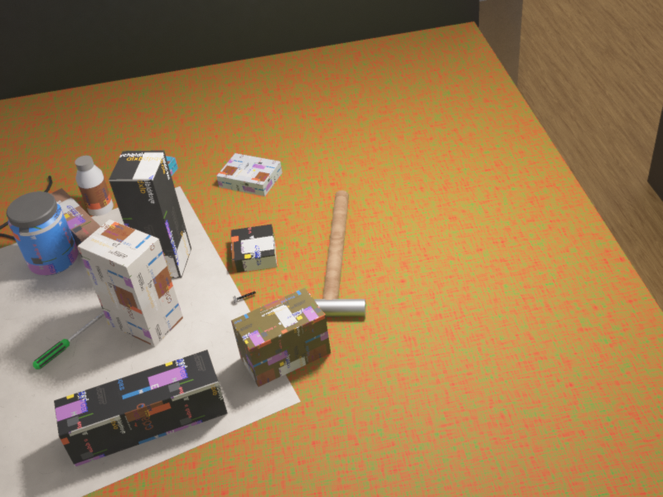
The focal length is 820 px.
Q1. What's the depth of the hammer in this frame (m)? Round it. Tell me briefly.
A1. Roughly 1.3m.

